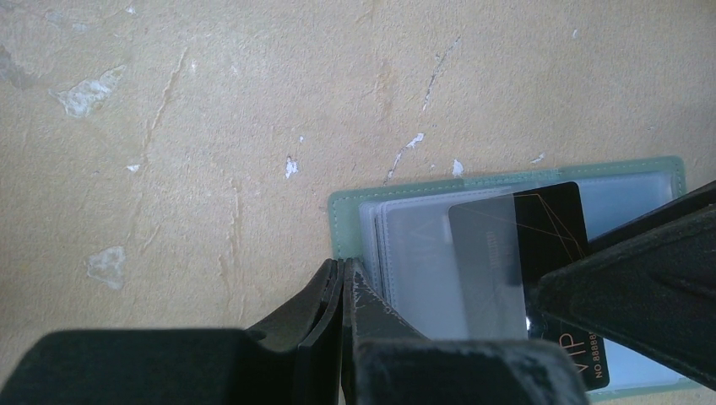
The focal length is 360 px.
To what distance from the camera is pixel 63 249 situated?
0.146 m

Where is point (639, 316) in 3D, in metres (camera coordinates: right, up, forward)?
(0.082, -0.033, 0.107)

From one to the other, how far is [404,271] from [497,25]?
0.375 ft

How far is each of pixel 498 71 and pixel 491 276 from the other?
88mm

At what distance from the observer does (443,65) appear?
0.156 metres

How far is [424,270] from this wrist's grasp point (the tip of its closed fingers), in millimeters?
33

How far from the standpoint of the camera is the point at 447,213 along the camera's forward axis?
150 mm

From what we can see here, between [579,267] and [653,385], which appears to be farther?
[653,385]

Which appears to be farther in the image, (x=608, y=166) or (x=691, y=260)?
(x=608, y=166)

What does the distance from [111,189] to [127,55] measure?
0.181ft

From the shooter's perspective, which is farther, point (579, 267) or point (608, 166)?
point (608, 166)

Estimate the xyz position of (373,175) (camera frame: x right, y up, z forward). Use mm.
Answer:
(4, 13, 155)

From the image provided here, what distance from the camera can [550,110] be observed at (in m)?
0.160

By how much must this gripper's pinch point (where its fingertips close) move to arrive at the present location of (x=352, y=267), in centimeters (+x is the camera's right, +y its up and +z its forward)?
(0.4, 0.3, -2.0)

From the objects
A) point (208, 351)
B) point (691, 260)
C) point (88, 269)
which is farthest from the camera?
point (88, 269)

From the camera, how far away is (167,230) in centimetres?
14.9

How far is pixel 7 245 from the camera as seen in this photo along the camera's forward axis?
14.4 cm

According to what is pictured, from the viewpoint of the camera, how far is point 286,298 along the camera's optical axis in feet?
0.501

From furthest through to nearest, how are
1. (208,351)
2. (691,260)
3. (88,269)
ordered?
1. (88,269)
2. (691,260)
3. (208,351)

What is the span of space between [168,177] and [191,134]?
0.020m

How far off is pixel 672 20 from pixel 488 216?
128 millimetres

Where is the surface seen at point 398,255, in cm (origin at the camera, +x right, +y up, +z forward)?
(1.4, -2.0, 15.1)

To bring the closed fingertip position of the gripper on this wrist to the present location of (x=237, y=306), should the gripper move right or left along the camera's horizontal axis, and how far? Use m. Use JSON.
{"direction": "left", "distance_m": 0.045}

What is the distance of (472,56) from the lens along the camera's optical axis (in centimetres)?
15.7

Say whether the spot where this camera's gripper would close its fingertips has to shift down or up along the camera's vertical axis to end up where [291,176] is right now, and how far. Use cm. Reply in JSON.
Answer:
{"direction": "up", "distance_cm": 3.7}

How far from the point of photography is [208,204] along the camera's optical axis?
15.0 cm
